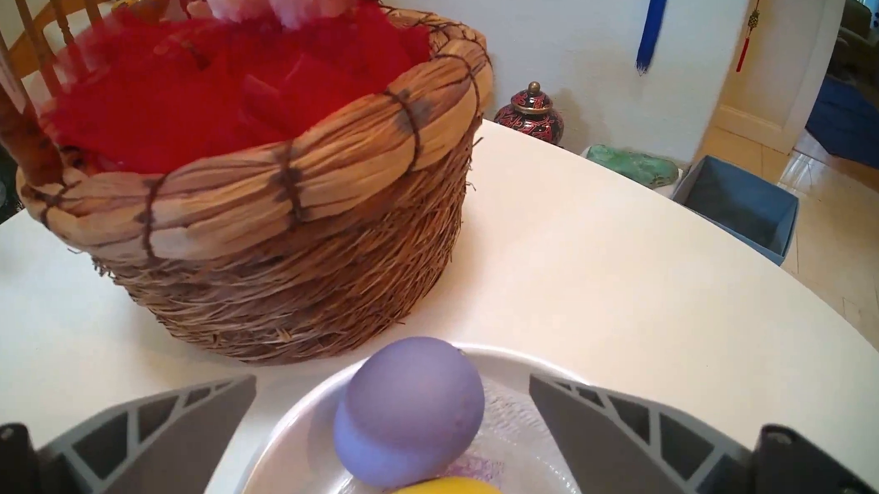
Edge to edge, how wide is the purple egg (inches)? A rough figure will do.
Around 2 inches, I'd say.
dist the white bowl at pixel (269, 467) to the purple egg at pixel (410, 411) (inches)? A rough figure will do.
Somewhere around 2 inches.
